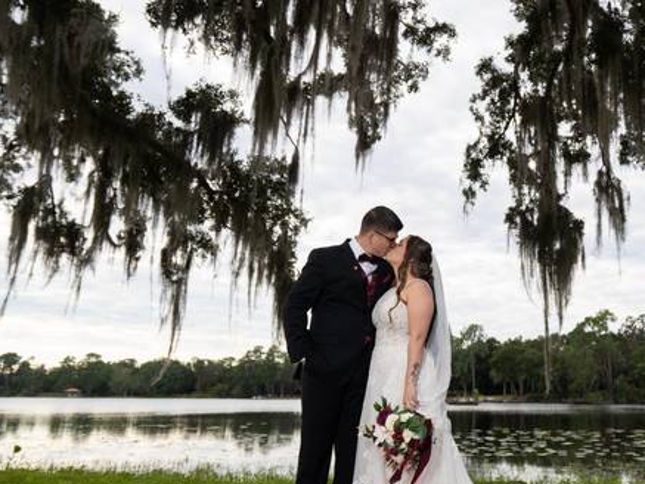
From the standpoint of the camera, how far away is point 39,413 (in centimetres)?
4695

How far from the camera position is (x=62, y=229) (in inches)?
441

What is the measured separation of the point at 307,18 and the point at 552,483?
24.1ft

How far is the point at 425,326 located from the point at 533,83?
235 inches

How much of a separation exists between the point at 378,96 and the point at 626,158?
3.86 m

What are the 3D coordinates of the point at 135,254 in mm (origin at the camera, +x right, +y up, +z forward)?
(-2763, -155, 11310)

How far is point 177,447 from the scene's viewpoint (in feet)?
64.8

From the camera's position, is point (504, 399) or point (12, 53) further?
point (504, 399)

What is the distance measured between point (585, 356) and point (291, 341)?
217 feet

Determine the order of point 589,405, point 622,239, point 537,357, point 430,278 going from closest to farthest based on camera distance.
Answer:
point 430,278 → point 622,239 → point 589,405 → point 537,357

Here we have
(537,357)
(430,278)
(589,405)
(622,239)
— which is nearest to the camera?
(430,278)

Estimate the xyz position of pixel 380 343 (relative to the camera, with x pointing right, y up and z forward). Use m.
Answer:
(0.37, -0.60, 4.06)

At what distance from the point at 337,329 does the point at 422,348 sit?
20.2 inches

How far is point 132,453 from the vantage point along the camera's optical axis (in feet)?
59.8

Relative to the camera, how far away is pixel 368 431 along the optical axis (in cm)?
388

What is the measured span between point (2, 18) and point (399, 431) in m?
6.72

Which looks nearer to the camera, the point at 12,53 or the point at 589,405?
the point at 12,53

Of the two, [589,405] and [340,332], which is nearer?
[340,332]

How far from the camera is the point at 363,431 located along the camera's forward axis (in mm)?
3911

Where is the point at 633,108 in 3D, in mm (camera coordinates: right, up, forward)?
(3552, 1516, 7021)

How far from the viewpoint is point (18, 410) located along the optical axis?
5291 centimetres

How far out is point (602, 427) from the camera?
2519 cm

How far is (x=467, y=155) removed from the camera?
31.2 ft
